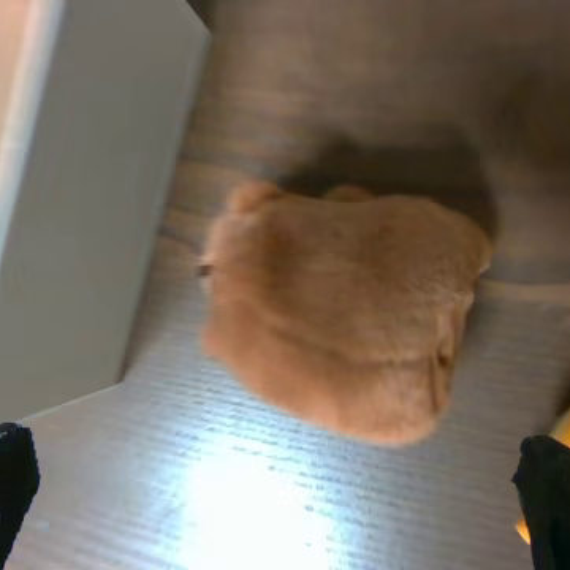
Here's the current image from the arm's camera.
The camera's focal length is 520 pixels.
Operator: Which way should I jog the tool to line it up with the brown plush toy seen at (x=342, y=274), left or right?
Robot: right
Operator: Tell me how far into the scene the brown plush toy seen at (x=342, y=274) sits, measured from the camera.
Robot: 0.156 m
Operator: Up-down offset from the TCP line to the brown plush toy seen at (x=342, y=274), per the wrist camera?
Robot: up: 0.008 m
